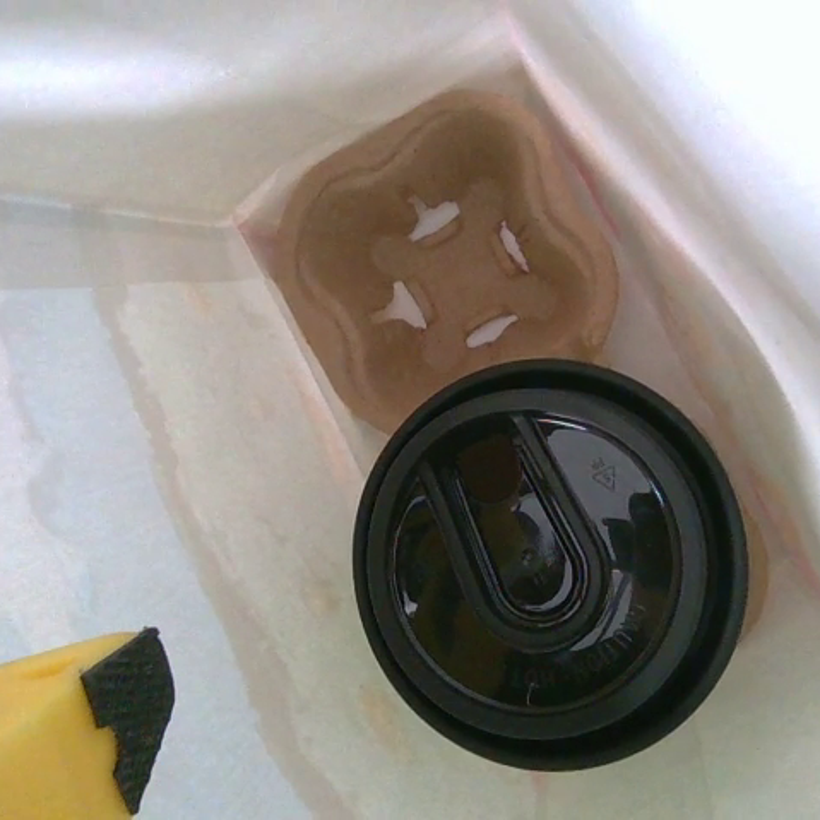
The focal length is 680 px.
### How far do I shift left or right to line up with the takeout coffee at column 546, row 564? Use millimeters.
right: 10 millimeters

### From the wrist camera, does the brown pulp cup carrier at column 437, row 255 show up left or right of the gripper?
left

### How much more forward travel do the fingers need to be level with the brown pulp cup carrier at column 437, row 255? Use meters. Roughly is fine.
0.19 meters

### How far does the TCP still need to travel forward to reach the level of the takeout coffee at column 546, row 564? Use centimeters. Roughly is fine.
4 centimeters

